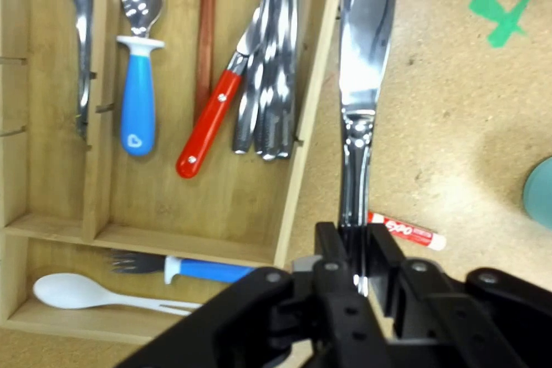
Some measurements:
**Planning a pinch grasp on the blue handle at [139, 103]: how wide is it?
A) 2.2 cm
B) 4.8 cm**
A)

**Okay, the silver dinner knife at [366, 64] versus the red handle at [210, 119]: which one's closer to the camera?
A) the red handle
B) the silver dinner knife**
B)

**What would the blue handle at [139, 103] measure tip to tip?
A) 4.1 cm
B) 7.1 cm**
B)

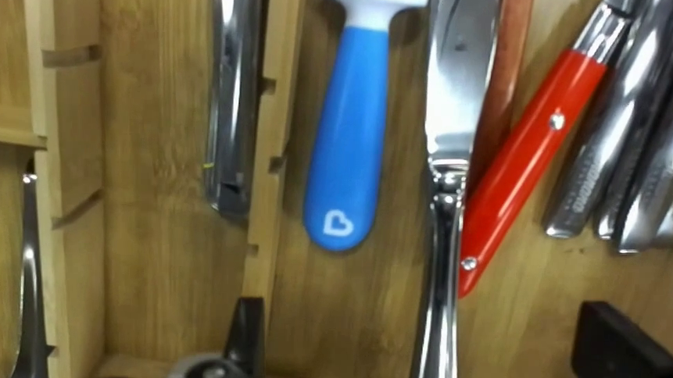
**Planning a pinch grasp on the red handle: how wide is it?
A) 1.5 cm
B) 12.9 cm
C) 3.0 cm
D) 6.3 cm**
A)

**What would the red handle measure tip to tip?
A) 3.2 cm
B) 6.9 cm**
B)

